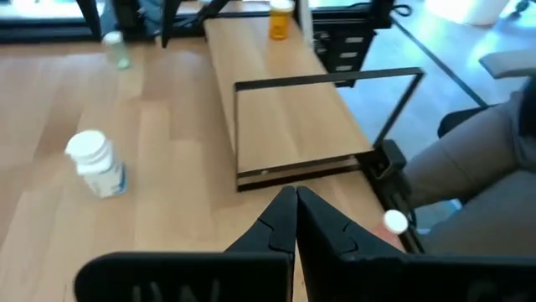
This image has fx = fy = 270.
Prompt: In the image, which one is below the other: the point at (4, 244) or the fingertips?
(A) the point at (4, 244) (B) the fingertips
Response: A

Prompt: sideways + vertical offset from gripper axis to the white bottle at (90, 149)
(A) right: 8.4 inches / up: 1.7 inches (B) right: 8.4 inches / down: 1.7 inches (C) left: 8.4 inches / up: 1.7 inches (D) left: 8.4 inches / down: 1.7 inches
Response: D

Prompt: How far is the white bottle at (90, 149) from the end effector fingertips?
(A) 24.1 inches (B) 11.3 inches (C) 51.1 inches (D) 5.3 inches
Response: B

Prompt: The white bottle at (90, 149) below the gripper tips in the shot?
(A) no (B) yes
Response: A

